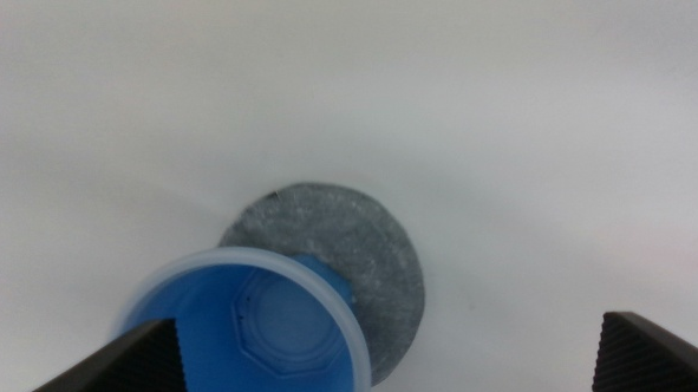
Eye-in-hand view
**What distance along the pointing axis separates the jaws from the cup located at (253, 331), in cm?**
about 9.0 cm

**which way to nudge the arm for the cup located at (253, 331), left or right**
left

